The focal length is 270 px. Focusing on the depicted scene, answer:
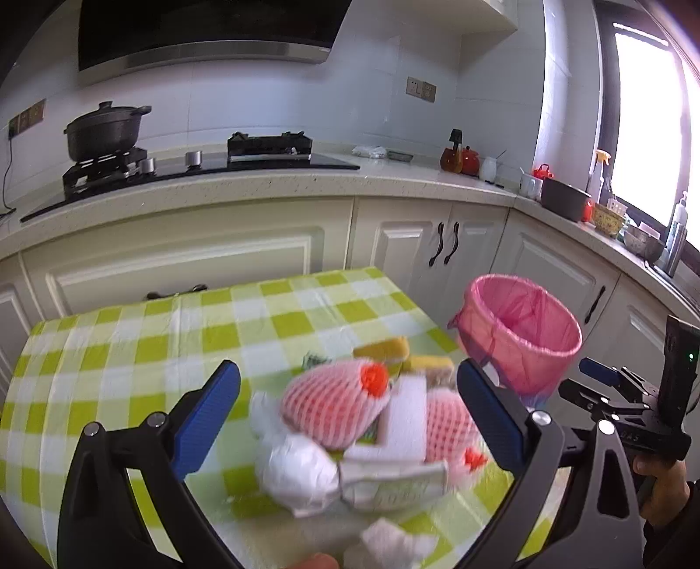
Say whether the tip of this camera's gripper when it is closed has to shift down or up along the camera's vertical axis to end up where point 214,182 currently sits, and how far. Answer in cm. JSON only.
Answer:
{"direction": "up", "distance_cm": 19.9}

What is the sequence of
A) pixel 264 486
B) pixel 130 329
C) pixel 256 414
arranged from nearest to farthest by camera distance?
pixel 264 486 < pixel 256 414 < pixel 130 329

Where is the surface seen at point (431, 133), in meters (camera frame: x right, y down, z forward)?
(0.405, -0.756, 1.125)

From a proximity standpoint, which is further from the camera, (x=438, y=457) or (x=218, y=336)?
(x=218, y=336)

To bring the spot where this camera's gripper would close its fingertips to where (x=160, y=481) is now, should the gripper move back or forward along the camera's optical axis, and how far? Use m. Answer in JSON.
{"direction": "back", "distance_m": 0.088}

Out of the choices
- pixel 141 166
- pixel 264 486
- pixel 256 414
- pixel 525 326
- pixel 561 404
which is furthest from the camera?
pixel 561 404

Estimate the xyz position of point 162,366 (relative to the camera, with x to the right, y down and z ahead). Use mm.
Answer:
(-252, 106, 292)

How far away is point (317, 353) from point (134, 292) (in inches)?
14.85

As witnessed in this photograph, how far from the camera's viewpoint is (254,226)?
45.8cm

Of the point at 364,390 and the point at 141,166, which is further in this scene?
the point at 141,166

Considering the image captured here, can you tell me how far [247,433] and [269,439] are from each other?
0.06 metres

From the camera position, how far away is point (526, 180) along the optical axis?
0.78 metres

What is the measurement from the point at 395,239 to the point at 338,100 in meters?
0.69

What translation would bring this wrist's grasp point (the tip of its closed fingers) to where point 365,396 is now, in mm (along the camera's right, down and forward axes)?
(13, 51, 73)

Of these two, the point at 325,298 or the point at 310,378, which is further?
the point at 325,298

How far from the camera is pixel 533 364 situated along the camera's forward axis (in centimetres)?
30.6

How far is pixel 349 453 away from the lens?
0.626ft

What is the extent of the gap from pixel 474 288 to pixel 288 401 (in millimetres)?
349

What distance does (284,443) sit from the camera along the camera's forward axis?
0.19 meters

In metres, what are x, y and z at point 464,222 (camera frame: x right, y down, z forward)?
(0.332, -0.190, 0.709)

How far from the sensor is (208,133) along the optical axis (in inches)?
29.12

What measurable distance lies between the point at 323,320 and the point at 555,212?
763 millimetres

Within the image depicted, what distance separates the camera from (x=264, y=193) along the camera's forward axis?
0.41 metres

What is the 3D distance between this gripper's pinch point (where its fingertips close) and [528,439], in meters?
0.09

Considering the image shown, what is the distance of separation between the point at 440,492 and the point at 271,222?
1.556ft

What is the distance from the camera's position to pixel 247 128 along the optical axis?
31.32 inches

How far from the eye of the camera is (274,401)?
0.25m
